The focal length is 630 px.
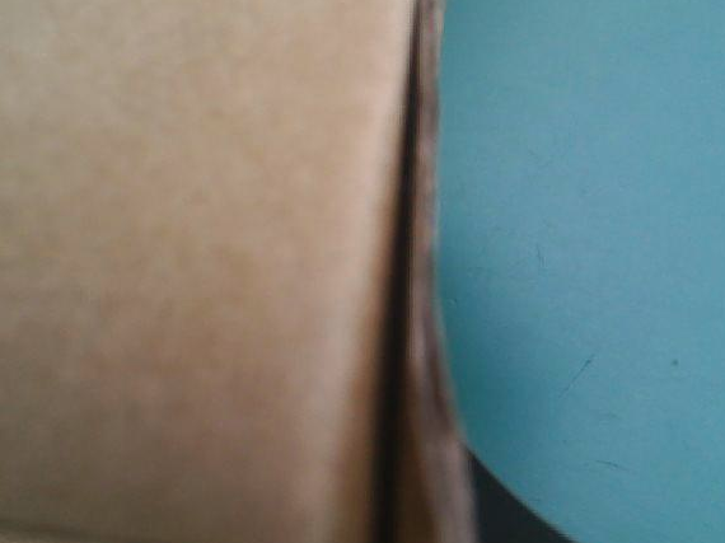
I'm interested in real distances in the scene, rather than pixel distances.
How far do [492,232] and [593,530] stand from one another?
0.142 metres

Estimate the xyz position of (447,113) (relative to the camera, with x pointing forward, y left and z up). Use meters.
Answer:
(0.325, -0.044, 0.082)

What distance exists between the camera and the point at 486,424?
29.9 cm

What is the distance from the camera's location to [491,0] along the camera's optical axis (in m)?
0.329

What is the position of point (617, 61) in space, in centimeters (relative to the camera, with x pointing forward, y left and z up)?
(31.1, -12.7, 10.5)

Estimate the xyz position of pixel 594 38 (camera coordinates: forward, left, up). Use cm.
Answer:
(31.5, -11.7, 11.8)

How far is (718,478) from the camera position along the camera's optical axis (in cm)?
27.7

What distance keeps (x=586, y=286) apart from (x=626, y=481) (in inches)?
3.44

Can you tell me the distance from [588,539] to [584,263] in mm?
123

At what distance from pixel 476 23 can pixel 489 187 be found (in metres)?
0.090

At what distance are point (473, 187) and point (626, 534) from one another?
172mm

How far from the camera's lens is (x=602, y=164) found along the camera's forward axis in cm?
30.5

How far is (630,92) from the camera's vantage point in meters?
0.307

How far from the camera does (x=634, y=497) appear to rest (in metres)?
0.282

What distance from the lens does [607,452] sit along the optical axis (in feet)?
0.941

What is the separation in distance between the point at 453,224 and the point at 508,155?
44 mm

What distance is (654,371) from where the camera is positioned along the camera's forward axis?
0.287 m

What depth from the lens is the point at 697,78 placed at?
0.302 meters
